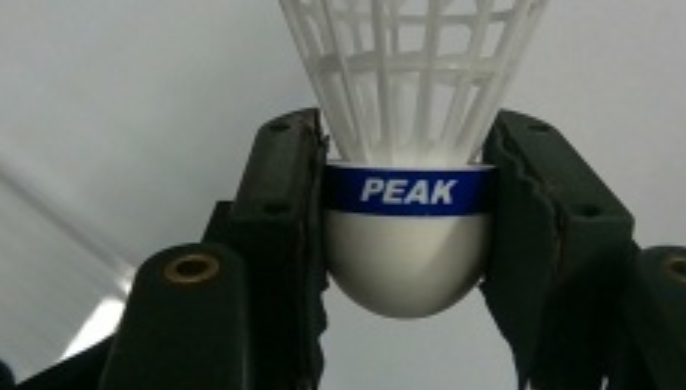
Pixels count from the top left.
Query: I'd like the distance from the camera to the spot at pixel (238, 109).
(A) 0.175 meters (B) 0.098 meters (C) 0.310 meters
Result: (C)
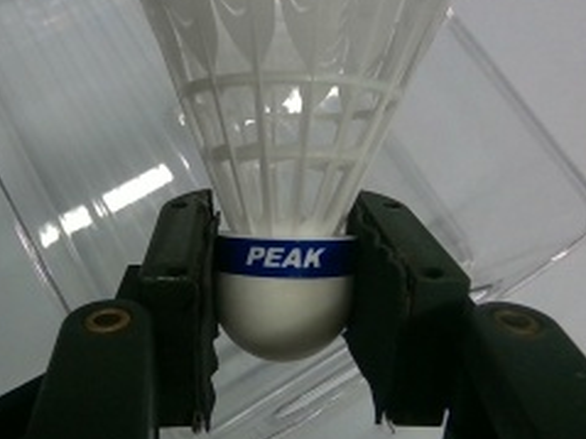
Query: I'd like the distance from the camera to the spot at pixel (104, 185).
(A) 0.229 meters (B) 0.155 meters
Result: (A)
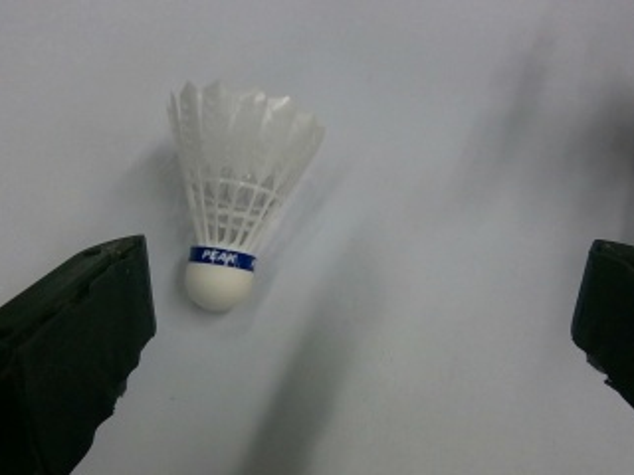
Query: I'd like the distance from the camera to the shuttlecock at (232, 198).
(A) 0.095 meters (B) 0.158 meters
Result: (B)
